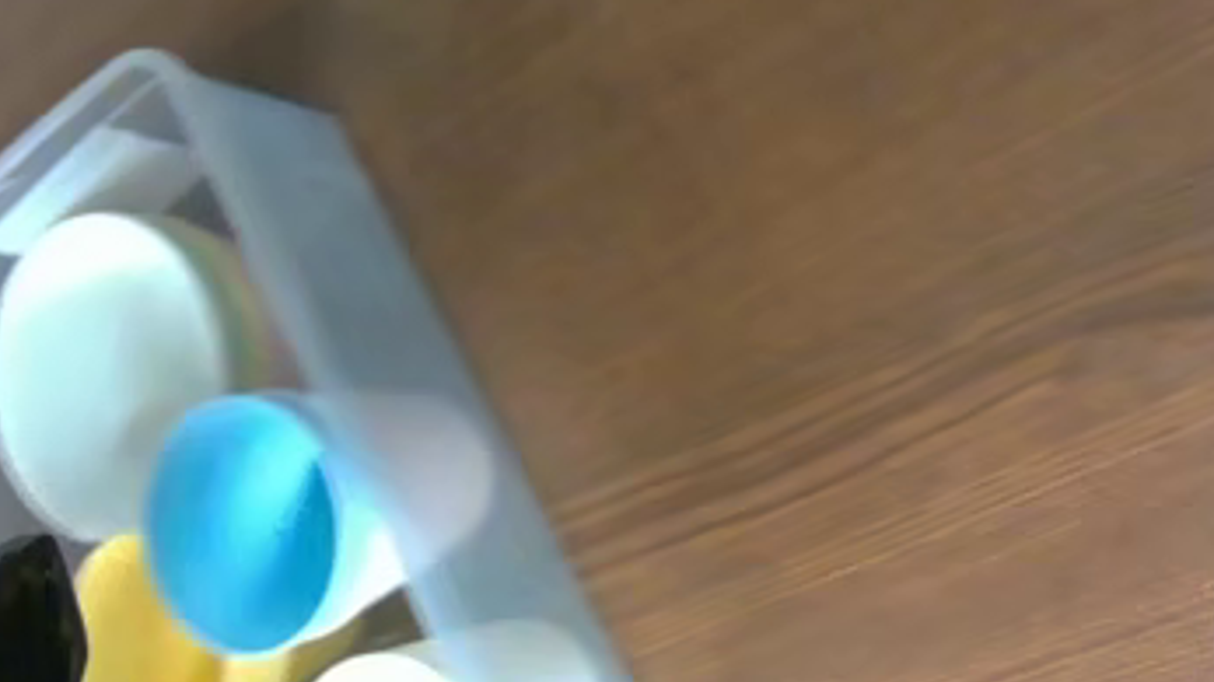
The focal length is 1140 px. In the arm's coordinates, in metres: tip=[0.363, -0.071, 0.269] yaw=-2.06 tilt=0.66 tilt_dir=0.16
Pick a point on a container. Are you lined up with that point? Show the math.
Container: pixel (334, 285)
Spot straight below the gripper: (1012, 364)
Error right in the picture ≈ -0.210 m
Error up in the picture ≈ 0.022 m
Picture right, in the arm's axes = (cos(yaw), sin(yaw)) = (cos(-2.06), sin(-2.06)) = (-0.470, -0.883)
Picture up, in the arm's axes = (-sin(yaw), cos(yaw)) = (0.883, -0.470)
Move = error right × picture right + error up × picture up = -0.210 × (-0.470, -0.883) + 0.022 × (0.883, -0.470) = (0.118, 0.175) m
New position = tip + move = (0.363, -0.071) + (0.118, 0.175) = (0.481, 0.104) m
Length of the move = √(0.118² + 0.175²) = 0.211 m
Lined up (within 0.02 m)? 0.211 ≥ 0.02, so no
